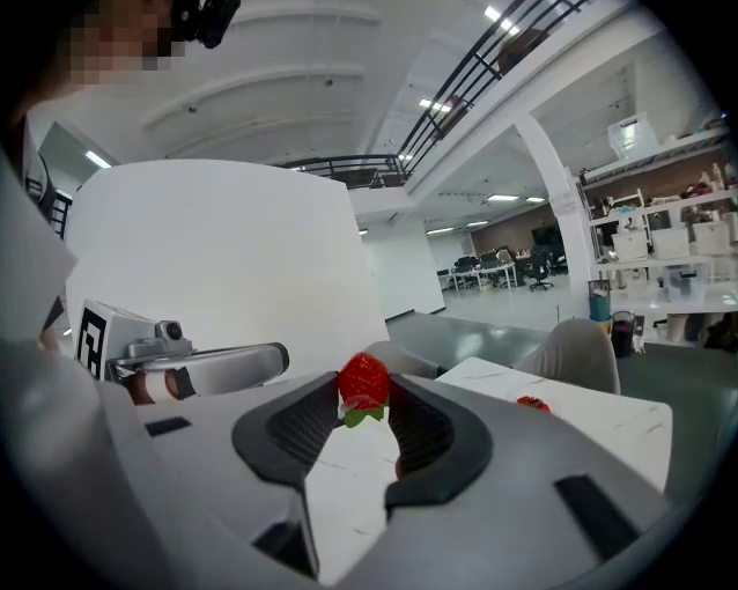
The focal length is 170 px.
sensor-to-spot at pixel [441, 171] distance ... 2.2 m
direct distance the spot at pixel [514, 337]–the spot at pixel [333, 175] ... 4.0 m
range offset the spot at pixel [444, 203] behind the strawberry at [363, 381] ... 3.4 m
